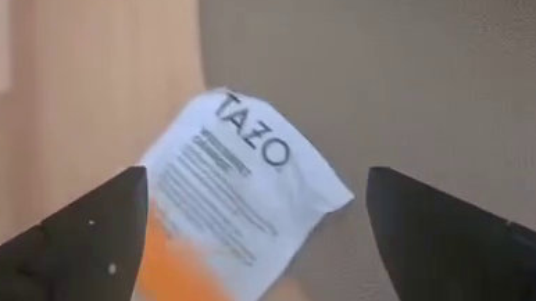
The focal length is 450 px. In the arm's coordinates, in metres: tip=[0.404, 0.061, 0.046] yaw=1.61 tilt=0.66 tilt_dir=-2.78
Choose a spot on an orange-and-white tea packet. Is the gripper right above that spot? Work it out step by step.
Orange-and-white tea packet: at (231, 210)
Going straight down, the gripper lands at: (286, 200)
Gap right in the picture: about -0.020 m
Gap up in the picture: about -0.003 m
Picture right, in the arm's axes = (cos(yaw), sin(yaw)) = (cos(1.61), sin(1.61)) = (-0.039, 0.999)
Picture up, in the arm's axes = (-sin(yaw), cos(yaw)) = (-0.999, -0.039)
Move = gap right * picture right + gap up * picture up = -0.020 * (-0.039, 0.999) + (-0.003) * (-0.999, -0.039) = (0.004, -0.020) m
New position = tip + move = (0.404, 0.061) + (0.004, -0.020) = (0.408, 0.041) m
Length of the move = sqrt(0.004^2 + (-0.020)^2) = 0.02040 m
Lined up (within 0.02 m)? 0.02040 >= 0.02, so no
